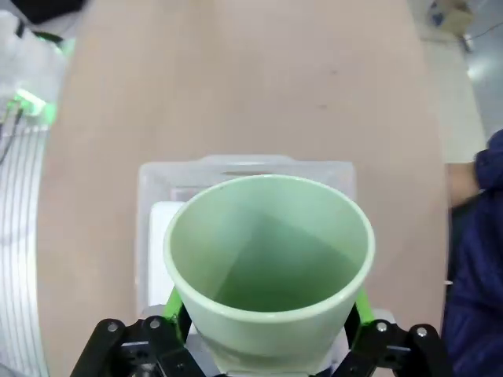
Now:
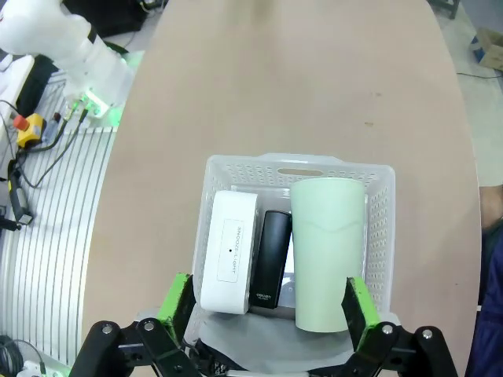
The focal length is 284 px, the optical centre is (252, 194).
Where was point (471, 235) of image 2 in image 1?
[437, 221]
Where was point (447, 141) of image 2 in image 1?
[409, 124]
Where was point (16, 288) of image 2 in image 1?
out of view
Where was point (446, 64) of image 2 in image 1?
[407, 42]
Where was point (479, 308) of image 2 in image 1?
[449, 294]
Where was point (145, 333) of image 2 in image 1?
on the gripper
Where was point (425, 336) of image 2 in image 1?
on the gripper
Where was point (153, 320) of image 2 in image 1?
on the gripper
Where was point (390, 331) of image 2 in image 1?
on the gripper
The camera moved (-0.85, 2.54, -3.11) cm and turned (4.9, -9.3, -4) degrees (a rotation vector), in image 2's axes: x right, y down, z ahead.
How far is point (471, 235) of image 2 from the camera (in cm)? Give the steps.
Same point in image 1: (437, 221)
Lens distortion: too large to triangulate
Depth ~ 31.3 cm
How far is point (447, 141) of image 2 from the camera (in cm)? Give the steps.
Same point in image 1: (409, 124)
Lens distortion: too large to triangulate
Depth ~ 33.9 cm
